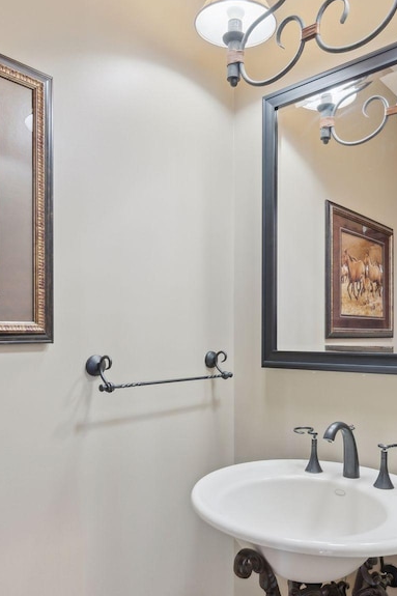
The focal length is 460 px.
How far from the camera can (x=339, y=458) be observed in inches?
53.2

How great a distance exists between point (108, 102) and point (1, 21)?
0.98 ft

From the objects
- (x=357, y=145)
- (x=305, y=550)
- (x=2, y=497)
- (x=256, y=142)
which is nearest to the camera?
(x=305, y=550)

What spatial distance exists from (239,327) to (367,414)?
1.84 feet

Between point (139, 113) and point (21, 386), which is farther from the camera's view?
point (139, 113)

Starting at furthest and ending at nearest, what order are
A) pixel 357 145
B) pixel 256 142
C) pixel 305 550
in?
pixel 256 142 > pixel 357 145 > pixel 305 550

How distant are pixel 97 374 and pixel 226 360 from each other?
54cm

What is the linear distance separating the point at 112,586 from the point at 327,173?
4.51ft

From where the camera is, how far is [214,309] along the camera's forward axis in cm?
162

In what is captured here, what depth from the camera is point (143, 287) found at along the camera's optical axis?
4.59 ft

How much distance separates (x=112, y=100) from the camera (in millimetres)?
1369

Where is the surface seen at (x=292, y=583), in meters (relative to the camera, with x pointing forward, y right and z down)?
(1.05, 0.23, 0.70)

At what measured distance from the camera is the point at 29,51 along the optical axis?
1.20 metres

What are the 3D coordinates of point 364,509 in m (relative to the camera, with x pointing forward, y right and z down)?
(1.10, 0.43, 0.54)

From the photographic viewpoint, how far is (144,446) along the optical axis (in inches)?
53.9

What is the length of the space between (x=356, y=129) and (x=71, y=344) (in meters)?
1.03

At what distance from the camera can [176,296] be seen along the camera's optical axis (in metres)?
1.50

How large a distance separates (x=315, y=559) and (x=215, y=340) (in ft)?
2.74

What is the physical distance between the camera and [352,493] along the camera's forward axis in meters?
1.14

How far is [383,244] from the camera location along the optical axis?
1.31m

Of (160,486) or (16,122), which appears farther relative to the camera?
(160,486)

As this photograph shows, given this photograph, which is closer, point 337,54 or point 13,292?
point 13,292

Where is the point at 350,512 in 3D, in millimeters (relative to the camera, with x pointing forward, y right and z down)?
(1130, 399, 563)
